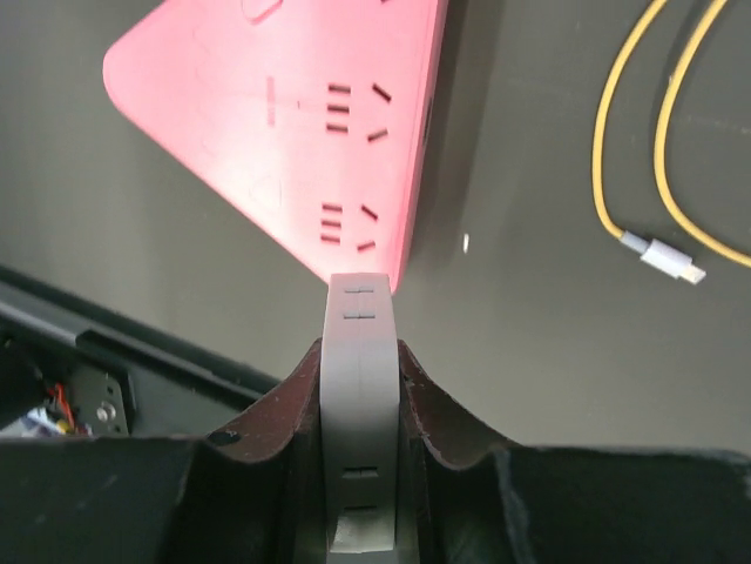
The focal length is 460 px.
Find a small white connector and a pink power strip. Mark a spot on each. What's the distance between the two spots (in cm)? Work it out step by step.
Small white connector: pixel (655, 253), depth: about 16.4 cm
Pink power strip: pixel (293, 102), depth: about 15.5 cm
Difference in the image plane: about 13.8 cm
Depth difference = 16.4 - 15.5 = 0.9 cm
Straight-line distance = sqrt(difference in the image plane^2 + depth difference^2) = sqrt(13.8^2 + 0.9^2) = 13.8 cm
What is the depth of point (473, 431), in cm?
7.8
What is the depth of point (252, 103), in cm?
15.8
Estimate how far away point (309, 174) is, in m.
0.166
